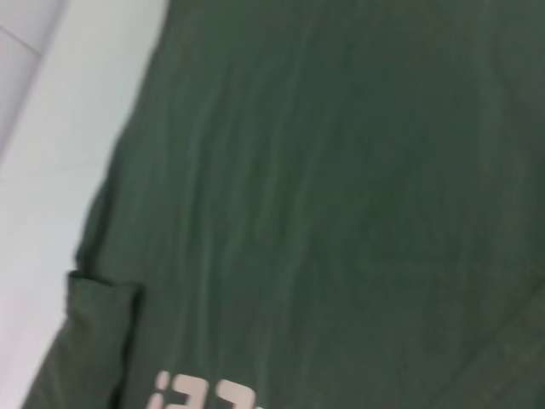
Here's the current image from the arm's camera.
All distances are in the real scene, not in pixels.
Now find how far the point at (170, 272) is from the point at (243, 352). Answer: 0.109m.
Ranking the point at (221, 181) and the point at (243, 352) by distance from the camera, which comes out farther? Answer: The point at (221, 181).
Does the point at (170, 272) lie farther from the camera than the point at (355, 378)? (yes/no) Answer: Yes.
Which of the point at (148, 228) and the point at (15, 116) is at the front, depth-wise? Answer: The point at (148, 228).
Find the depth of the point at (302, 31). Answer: 0.457m.
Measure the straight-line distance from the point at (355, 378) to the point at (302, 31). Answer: 0.301m.
